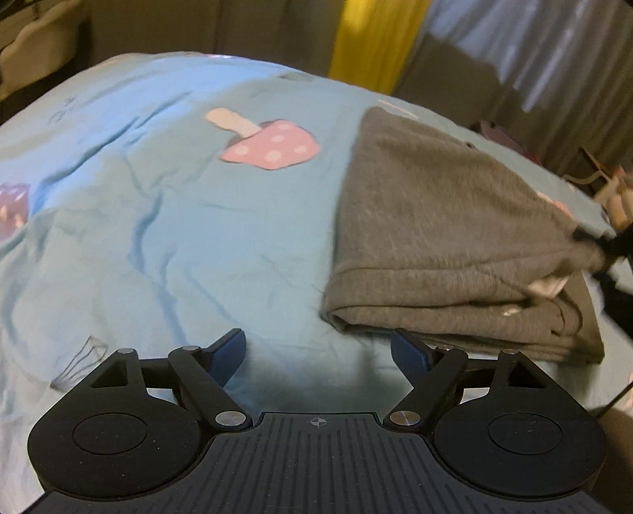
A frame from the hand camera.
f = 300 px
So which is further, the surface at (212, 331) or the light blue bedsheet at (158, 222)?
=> the light blue bedsheet at (158, 222)
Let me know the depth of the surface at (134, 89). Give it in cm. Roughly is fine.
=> 33 cm
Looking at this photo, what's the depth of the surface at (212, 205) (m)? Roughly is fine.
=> 0.27 m
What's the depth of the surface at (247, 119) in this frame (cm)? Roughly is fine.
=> 36 cm
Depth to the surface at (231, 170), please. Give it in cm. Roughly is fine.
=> 30 cm
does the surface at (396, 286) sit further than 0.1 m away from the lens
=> yes
